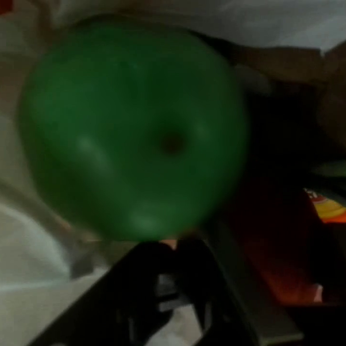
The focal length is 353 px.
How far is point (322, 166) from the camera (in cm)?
16.2
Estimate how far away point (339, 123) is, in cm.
15.0
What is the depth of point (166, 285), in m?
0.112
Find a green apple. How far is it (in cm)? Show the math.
Position in the image: (133, 130)
Edge pixels: (18, 111), (246, 152)
Size in pixels = √((246 - 18)² + (152 - 111)²) = 232 px
Real size ≈ 7.3 cm
Depth = focal length × real size / size in pixels = 353 × 7.3 / 232 = 11.1 cm
